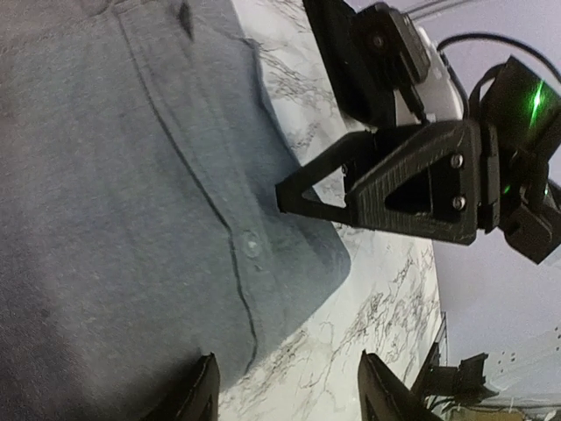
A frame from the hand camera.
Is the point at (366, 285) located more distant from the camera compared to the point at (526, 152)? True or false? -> True.
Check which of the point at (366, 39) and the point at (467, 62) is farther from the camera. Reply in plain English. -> Seen from the camera, of the point at (366, 39) and the point at (467, 62) the further one is the point at (467, 62).
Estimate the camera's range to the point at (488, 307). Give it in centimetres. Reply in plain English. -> In this image, the depth of the point at (488, 307) is roughly 57.2 centimeters.
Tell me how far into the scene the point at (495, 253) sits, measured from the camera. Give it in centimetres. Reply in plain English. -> Looking through the camera, the point at (495, 253) is about 54.8 centimeters away.
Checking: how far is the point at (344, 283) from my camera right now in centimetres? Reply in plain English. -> In this image, the depth of the point at (344, 283) is roughly 29.5 centimeters.
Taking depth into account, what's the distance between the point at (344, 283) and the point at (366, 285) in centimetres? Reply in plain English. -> Going straight from the point at (344, 283) to the point at (366, 285) covers 4.9 centimeters.
